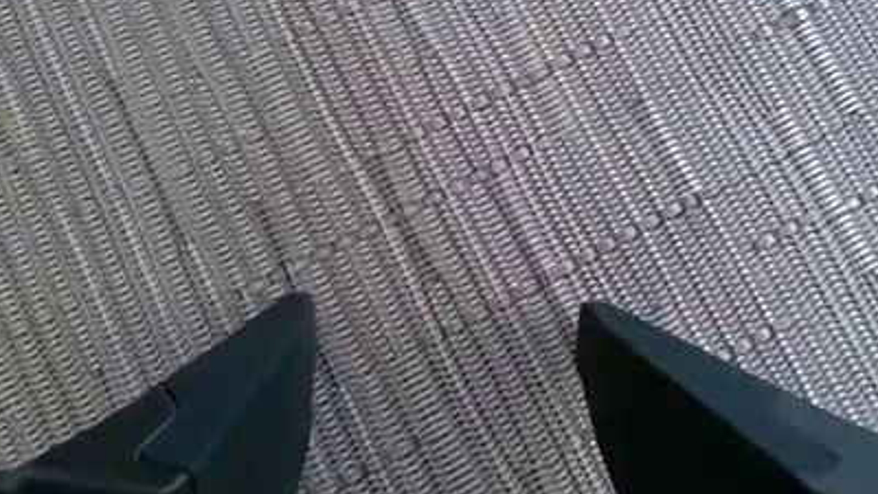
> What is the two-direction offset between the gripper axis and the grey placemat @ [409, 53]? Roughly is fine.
1 centimeter left and 4 centimeters up
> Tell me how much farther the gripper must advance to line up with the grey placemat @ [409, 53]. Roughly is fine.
roughly 3 centimeters
